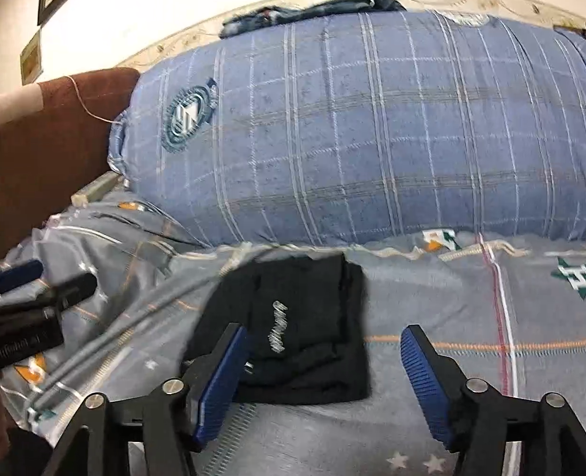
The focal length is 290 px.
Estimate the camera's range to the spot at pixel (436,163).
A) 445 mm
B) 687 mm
A)
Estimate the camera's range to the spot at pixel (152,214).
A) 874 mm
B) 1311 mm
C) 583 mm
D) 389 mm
C)
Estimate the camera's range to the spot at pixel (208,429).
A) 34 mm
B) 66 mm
B)
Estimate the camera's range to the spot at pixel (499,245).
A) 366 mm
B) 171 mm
A)
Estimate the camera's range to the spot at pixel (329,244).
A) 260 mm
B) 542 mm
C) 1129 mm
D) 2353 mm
B)
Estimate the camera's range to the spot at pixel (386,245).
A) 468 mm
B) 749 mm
A)
